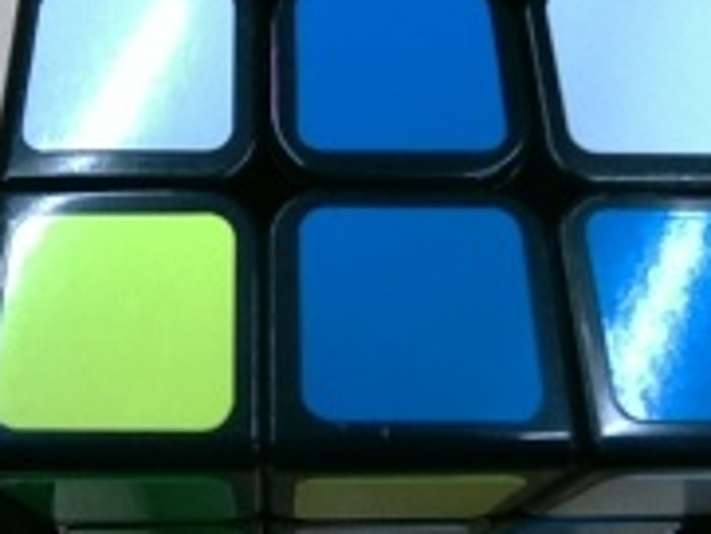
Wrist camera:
Depth to the cube near <402, 127>, please. Approximately 65 mm.
Estimate how far from the lens point <634, 49> is. 70 mm.
Depth estimate for point <17, 532>, please. About 71 mm from the camera.
What's the 3D distance point <634, 49> to the cube near <402, 127>? Best guess: 20 mm.
